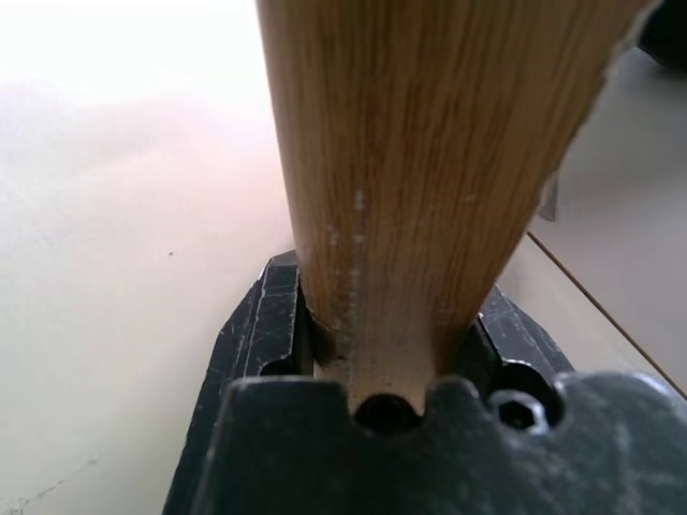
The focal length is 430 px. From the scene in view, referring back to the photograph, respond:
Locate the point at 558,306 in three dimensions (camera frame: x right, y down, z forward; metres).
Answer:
(0.073, 0.016, 0.138)

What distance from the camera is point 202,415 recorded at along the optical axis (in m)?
0.059

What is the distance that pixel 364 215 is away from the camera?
61 mm

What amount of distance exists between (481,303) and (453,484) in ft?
0.092

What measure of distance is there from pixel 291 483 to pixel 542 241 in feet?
0.449

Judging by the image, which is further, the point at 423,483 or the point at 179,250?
the point at 179,250

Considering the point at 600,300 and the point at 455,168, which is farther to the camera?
the point at 600,300

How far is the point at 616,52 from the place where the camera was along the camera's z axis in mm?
48

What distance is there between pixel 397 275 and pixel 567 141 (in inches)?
1.14

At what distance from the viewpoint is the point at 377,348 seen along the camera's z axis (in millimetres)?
71

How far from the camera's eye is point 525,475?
0.046 m

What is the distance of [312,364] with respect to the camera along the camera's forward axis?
0.079 m

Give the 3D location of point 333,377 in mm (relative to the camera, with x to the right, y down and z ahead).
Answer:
(-1, 23, 81)

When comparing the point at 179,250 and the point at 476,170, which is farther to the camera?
the point at 179,250

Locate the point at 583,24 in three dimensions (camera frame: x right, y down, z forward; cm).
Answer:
(2.6, -2.5, 4.4)

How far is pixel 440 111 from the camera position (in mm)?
50

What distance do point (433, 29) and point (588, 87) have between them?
0.021 metres

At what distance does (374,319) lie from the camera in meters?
0.065

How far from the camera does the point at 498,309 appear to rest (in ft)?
0.242

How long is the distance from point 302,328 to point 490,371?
31mm

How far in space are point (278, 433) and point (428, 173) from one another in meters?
0.039
